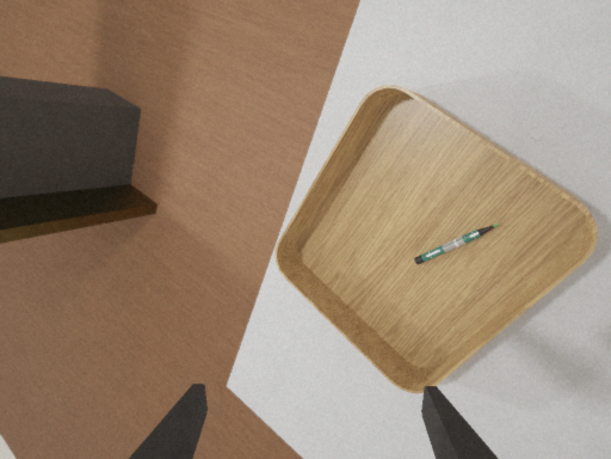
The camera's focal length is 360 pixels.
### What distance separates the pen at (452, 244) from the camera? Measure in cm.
38.2 cm

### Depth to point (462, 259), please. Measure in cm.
38.9 cm

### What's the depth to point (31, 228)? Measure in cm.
123.5 cm

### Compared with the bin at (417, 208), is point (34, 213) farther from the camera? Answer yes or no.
yes

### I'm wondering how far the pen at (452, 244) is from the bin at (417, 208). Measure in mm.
55 mm

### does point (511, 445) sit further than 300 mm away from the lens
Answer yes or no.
yes

